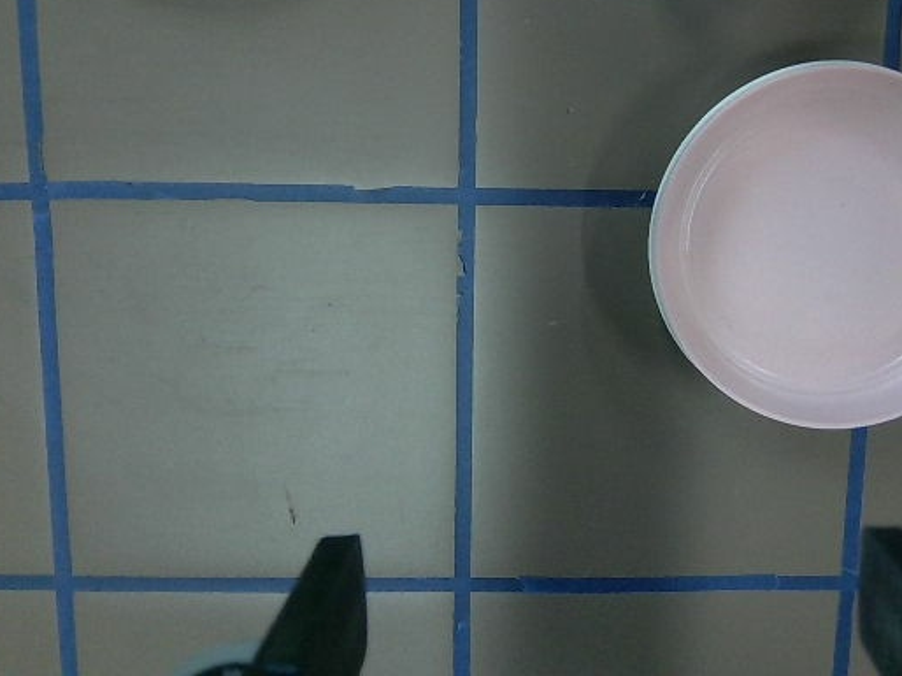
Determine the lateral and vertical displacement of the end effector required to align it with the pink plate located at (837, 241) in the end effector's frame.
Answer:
6.2in to the right and 1.2in up
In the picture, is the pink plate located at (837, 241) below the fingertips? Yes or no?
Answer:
No
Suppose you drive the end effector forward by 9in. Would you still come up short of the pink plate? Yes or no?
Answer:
Yes
